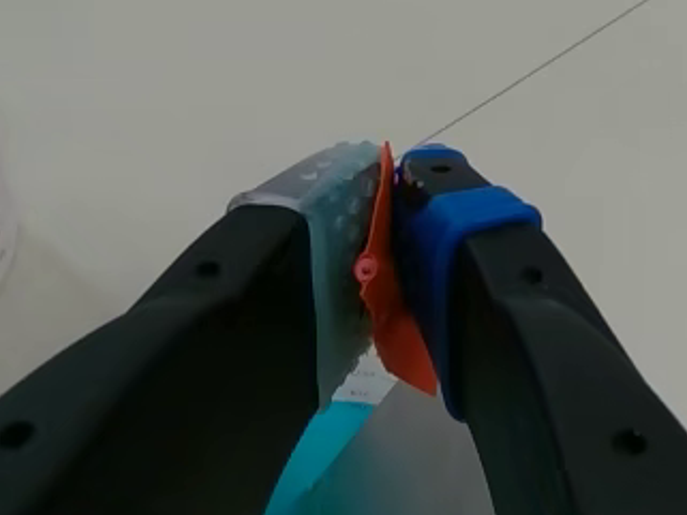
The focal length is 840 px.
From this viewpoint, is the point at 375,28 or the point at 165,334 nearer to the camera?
the point at 165,334

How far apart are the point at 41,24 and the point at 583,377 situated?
1.134 ft

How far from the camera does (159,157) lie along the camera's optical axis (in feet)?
1.084

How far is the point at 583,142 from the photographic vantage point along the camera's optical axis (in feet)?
1.125

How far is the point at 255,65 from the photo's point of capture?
35.8cm

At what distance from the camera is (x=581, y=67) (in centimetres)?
36.7

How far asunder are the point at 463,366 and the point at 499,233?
17 mm

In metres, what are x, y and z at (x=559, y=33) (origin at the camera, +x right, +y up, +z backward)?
(0.101, 0.106, -0.378)

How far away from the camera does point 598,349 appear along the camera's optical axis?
0.246ft

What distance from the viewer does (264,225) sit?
0.102 metres

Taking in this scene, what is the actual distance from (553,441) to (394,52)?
318 millimetres

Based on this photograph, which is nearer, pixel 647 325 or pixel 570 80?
pixel 647 325

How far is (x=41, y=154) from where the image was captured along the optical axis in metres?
0.329

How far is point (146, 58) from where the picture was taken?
35.8 centimetres

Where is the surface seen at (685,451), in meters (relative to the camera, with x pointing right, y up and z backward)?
(0.026, -0.015, -0.063)

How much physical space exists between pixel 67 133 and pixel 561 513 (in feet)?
0.997

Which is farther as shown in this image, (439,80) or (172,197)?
(439,80)
